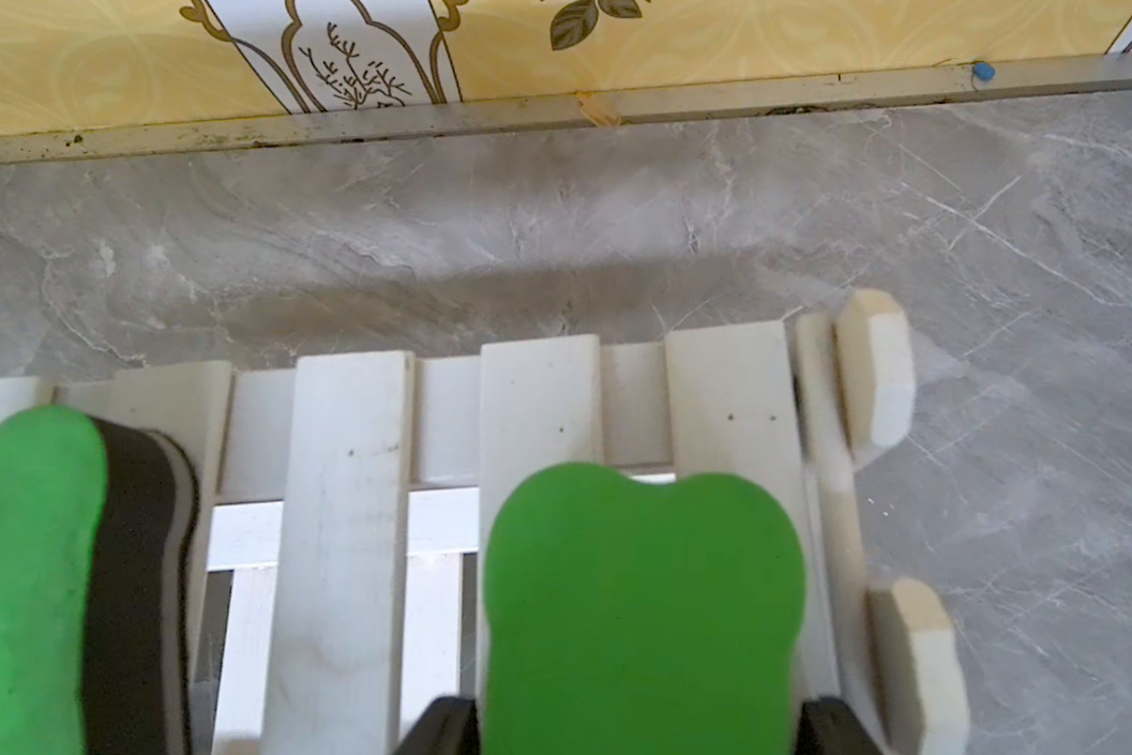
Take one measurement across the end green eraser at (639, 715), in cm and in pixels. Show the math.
Physical span ≈ 3.7 cm
Opposite edges: (482, 712), (794, 719)
Span in the image = √((794 - 482)² + (719 - 712)²) = 312 px
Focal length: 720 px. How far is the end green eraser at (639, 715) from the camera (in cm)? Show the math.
Depth = focal length · physical span / span in the image = 720 · 3.7 / 312 = 8.5 cm
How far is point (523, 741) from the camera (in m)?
0.08
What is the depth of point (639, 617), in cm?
9.0
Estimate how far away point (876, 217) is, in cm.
43.8
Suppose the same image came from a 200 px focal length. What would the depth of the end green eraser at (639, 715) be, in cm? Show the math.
Depth = focal length · physical span / span in the image = 200 · 3.7 / 312 = 2.4 cm
